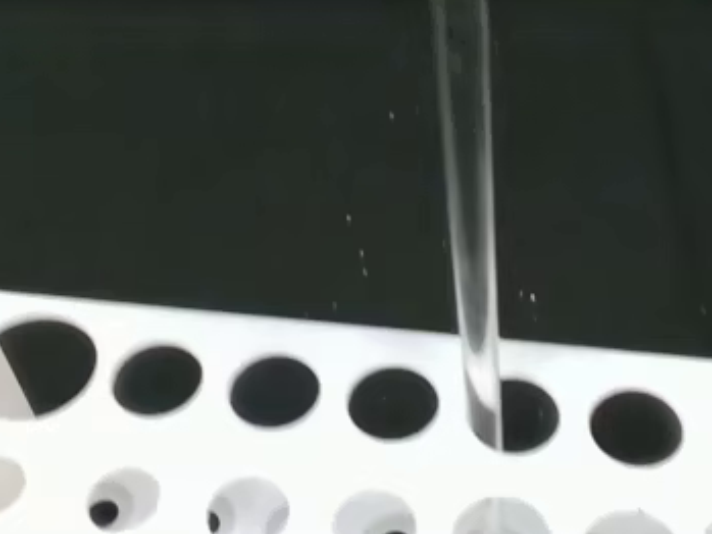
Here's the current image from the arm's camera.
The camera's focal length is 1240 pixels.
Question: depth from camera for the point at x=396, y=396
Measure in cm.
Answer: I'd estimate 30.7 cm.

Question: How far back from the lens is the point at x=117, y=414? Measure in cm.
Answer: Depth: 29.0 cm.

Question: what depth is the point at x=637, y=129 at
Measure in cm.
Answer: The depth is 45.9 cm.

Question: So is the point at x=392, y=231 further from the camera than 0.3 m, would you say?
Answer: yes

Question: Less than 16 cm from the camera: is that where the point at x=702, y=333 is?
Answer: no

